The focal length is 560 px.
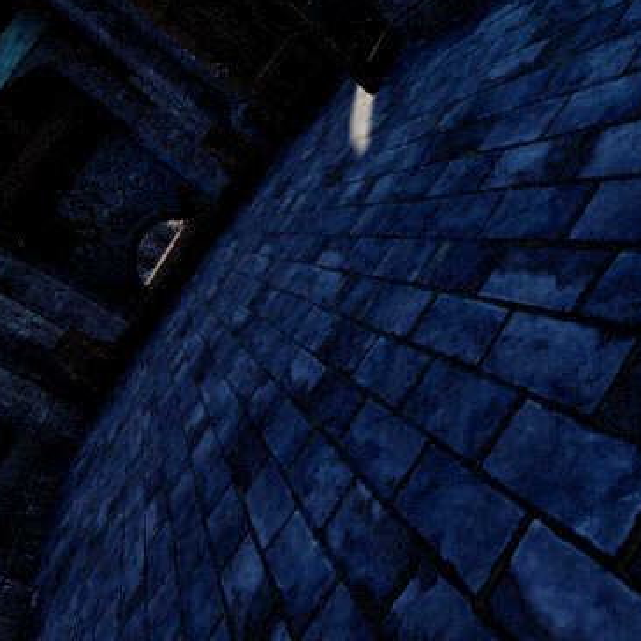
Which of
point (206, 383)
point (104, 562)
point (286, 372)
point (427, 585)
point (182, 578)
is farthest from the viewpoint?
point (206, 383)

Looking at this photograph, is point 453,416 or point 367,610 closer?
point 367,610

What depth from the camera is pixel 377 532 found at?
1271mm

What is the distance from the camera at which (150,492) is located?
2.97 meters

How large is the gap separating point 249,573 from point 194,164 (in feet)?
48.4

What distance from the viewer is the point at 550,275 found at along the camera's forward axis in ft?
4.24

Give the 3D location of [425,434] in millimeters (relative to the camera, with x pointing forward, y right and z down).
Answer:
(1336, 255, 274)

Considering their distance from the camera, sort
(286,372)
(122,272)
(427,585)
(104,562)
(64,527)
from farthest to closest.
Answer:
(122,272) → (64,527) → (104,562) → (286,372) → (427,585)

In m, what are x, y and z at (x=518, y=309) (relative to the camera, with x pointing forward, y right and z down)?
(1.32, 0.47, -0.03)

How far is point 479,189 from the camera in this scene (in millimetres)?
1854

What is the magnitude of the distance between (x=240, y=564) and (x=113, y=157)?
18.0 m

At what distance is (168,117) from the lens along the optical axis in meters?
14.9

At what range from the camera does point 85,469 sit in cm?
503

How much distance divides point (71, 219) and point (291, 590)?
1816cm

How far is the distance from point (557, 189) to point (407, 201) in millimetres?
915

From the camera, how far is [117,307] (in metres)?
17.9

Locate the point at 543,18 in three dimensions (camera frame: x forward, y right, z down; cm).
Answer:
(228, 91, -123)

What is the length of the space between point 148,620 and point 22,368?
7312 mm

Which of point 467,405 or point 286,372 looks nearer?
point 467,405

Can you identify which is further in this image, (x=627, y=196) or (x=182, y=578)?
(x=182, y=578)

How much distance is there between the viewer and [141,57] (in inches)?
344

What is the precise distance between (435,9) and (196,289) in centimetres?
350

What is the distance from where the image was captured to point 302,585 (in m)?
1.39
